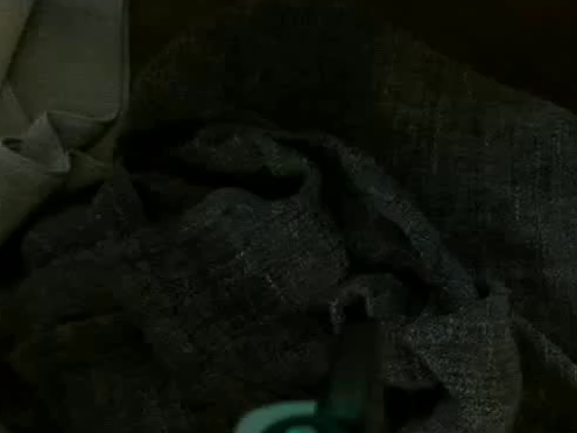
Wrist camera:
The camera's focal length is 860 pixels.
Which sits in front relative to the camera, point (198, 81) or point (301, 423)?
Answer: Point (301, 423)
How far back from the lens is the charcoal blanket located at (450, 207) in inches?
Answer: Around 24.0in
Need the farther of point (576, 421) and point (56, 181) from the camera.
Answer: Point (56, 181)
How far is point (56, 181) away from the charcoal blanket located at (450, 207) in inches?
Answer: Around 12.4in
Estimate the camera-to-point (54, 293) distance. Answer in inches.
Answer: Around 26.4in
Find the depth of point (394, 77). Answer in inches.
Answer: Around 26.3in
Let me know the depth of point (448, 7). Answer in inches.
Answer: Around 32.3in
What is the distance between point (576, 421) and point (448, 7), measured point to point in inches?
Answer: Around 16.6in
